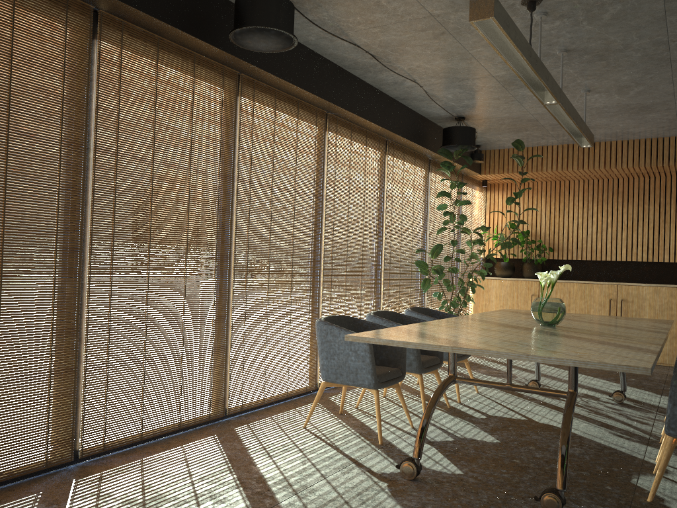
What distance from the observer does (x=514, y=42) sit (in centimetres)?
383

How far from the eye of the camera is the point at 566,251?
10.6 m

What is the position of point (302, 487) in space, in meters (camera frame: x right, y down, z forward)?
(-0.22, 1.46, 3.65)

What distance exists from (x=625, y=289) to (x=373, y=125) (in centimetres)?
537

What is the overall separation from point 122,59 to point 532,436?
14.4 feet

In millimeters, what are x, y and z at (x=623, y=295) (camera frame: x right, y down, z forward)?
(4624, 671, 9525)

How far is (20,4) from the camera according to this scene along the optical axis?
11.6 ft

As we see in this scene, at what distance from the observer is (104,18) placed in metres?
4.02

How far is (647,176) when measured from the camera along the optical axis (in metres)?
9.79

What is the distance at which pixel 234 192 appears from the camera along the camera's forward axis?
522 centimetres

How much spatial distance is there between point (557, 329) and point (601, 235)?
6.17 metres

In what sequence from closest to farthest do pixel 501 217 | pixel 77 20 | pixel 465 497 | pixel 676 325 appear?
pixel 465 497 < pixel 77 20 < pixel 676 325 < pixel 501 217

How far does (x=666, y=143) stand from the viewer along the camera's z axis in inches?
347

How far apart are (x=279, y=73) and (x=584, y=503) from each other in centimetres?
414

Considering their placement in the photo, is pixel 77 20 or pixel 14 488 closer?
pixel 14 488

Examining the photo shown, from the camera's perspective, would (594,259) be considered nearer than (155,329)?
No

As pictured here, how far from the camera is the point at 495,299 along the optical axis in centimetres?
1060

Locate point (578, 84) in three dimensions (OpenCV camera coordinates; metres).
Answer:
(2.68, -1.88, 6.53)

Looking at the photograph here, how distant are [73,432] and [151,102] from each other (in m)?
2.39

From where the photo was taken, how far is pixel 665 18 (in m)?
4.78

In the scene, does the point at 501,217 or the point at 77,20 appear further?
the point at 501,217

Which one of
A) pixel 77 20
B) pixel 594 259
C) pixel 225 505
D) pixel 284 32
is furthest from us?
pixel 594 259

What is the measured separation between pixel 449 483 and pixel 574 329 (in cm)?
188
